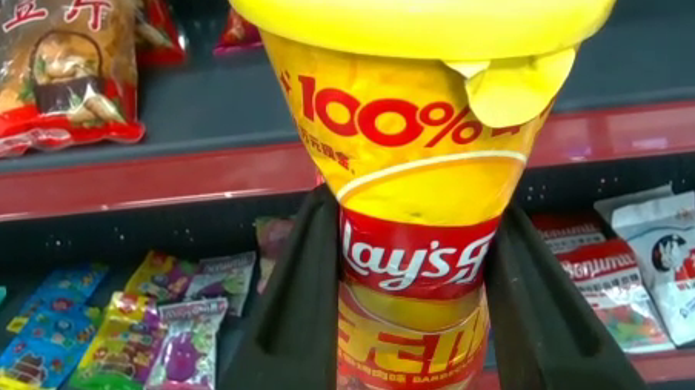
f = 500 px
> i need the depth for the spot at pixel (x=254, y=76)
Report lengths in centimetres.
50.5 centimetres
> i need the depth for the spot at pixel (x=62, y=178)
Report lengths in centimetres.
43.5 centimetres
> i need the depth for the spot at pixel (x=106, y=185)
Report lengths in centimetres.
43.1 centimetres
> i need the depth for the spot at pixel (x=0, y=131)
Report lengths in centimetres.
45.1 centimetres
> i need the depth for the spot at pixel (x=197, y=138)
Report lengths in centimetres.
42.3 centimetres
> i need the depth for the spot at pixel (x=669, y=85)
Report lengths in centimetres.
38.8 centimetres
